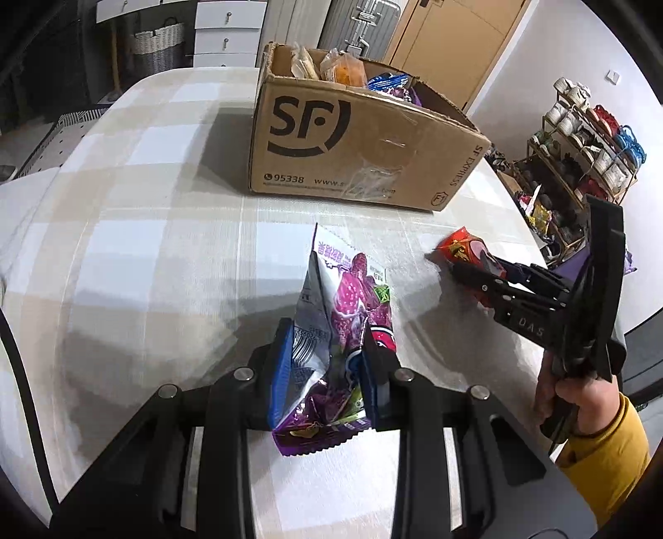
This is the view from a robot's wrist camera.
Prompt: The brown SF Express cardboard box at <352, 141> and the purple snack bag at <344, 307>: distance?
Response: Around 13.2 cm.

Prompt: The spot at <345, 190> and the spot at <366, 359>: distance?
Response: Around 16.4 cm.

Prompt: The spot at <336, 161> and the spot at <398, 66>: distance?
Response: Around 230.8 cm.

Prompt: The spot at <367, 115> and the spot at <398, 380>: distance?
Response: Around 16.8 cm.

